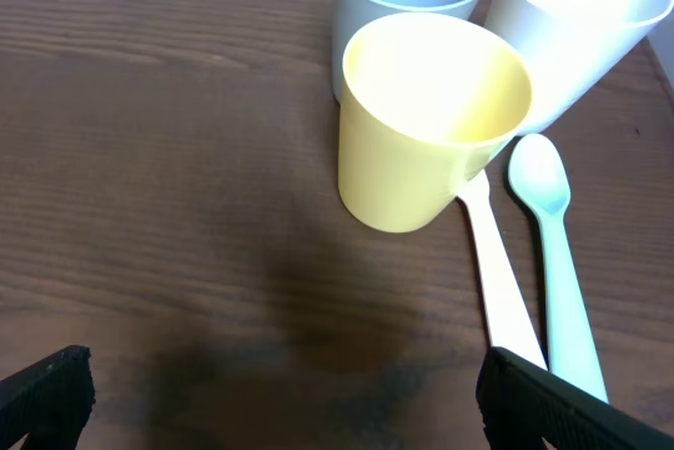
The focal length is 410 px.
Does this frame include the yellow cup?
Yep
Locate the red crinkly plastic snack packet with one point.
I can't find the red crinkly plastic snack packet in this picture.
